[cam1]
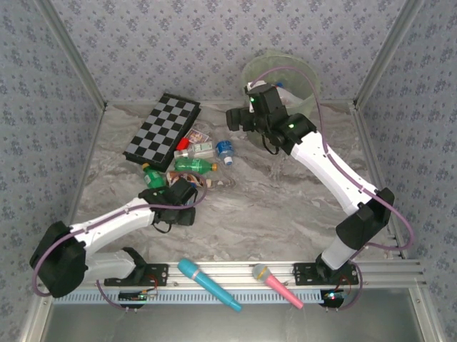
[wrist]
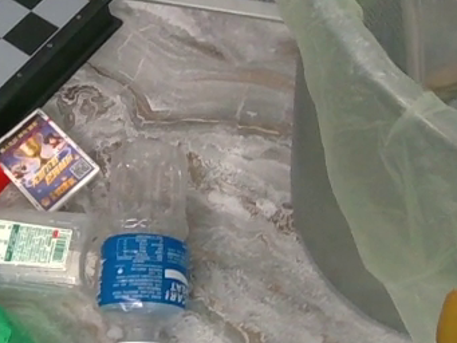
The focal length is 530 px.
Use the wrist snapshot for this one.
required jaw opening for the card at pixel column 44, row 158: 61 millimetres
